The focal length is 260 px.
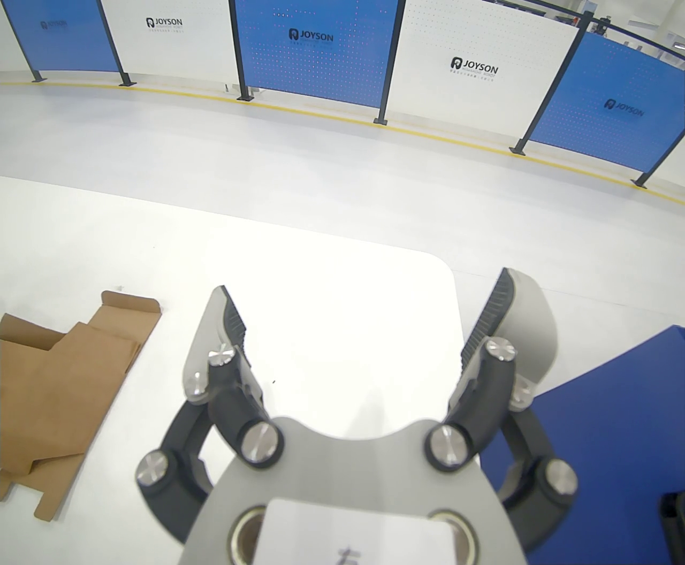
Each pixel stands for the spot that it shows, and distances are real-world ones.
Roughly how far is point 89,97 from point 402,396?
4.400 meters

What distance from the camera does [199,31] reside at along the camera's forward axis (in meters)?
2.410

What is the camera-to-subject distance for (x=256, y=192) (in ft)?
5.700

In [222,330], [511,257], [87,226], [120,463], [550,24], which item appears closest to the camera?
[222,330]

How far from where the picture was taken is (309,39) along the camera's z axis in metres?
2.338

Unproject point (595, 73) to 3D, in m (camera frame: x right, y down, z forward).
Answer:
(2.051, -1.673, 1.991)

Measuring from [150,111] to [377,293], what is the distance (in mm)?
3414

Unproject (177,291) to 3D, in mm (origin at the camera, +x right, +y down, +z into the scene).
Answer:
(-233, 28, 335)

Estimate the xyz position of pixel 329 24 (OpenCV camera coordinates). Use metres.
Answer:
(-0.199, -2.251, 2.224)

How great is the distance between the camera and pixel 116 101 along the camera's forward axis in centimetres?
256.1

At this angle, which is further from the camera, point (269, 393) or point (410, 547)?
point (269, 393)

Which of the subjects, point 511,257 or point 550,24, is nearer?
point 511,257

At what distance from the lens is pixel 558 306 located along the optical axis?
138.8cm

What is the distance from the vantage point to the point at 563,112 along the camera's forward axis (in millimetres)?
2268

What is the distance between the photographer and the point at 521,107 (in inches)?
92.51

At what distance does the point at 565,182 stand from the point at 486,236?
1.452 m

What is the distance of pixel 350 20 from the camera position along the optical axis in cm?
217.5

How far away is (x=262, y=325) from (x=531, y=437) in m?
0.298

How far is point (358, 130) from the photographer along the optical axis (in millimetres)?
2607

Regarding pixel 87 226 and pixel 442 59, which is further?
pixel 442 59

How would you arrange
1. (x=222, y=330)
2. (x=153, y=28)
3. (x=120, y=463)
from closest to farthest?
(x=222, y=330), (x=120, y=463), (x=153, y=28)

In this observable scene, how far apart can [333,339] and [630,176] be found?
12.470 ft

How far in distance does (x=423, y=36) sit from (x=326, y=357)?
2916 millimetres
